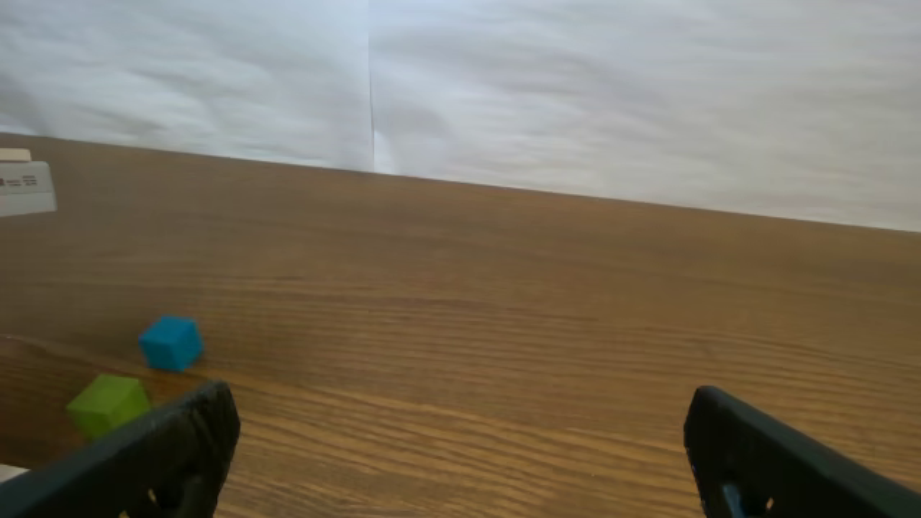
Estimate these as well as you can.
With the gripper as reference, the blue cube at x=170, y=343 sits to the left.
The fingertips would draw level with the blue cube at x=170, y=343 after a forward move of 17.9 cm.
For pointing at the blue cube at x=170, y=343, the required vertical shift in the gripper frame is down.
